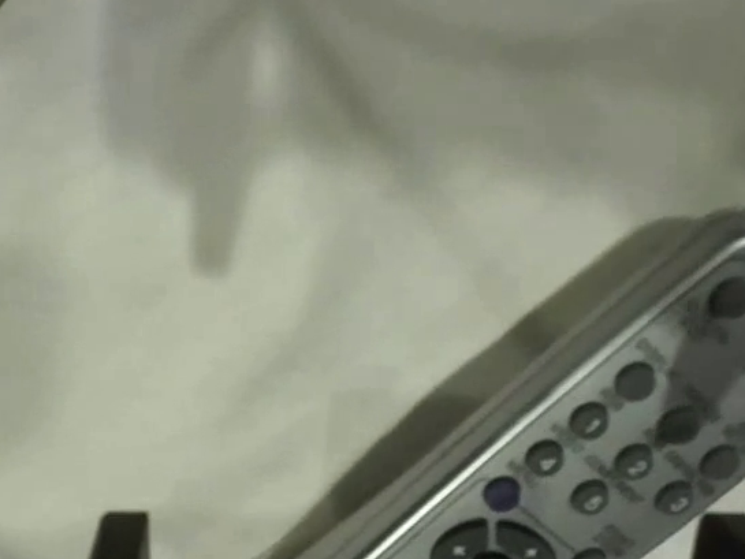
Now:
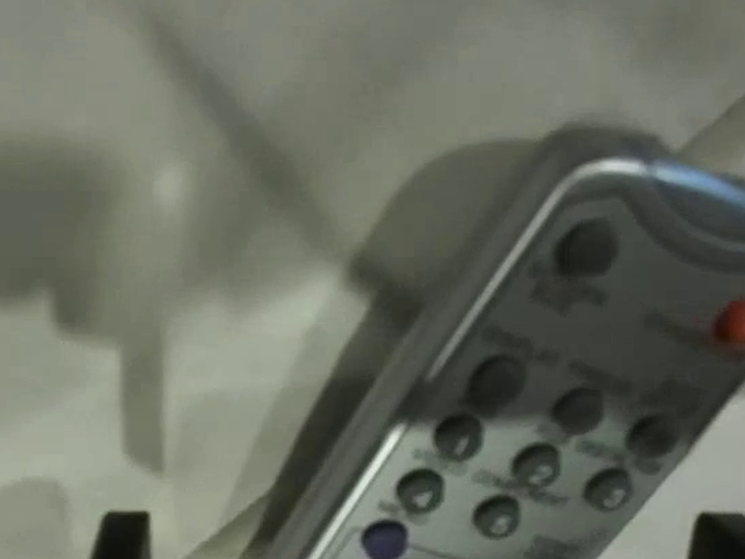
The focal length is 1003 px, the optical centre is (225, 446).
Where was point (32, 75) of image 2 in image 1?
[198, 161]
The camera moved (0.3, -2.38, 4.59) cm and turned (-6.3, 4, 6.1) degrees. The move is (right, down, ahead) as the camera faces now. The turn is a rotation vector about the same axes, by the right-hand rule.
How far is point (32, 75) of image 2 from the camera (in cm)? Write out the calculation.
Match in image 1: (198, 161)
Lens distortion: small
Without the rotation = (198, 161) rotated by (6.3, -4, -6.1) degrees = (88, 44)
Shift in x = 88 - 32 = 56 px
Pixels from centre = 88 - 225 = -137 px
Depth = (focal length * move right - pixels from centre * move ahead) / shift = (1003 * 0.3 - (-137) * 4.59) / 56 = (300.9 - (-628.83)) / 56 = 929.73 / 56 = 16.6 cm
